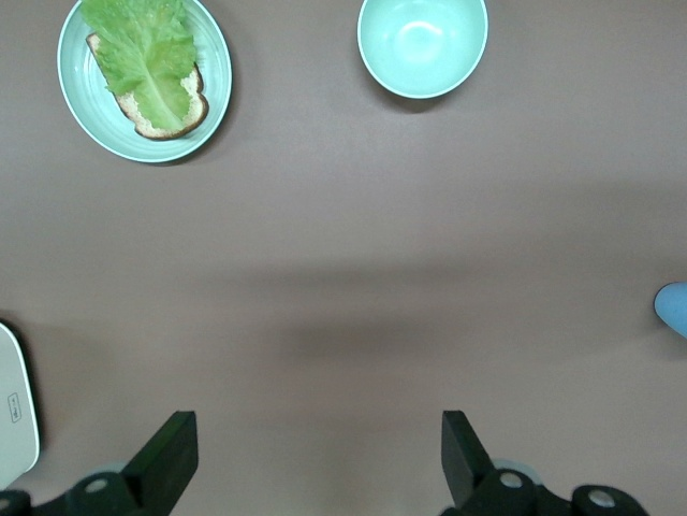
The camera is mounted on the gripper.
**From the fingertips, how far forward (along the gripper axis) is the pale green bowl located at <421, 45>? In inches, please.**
About 13in.

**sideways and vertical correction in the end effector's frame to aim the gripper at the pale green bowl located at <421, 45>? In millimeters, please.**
Right 95mm; up 281mm.

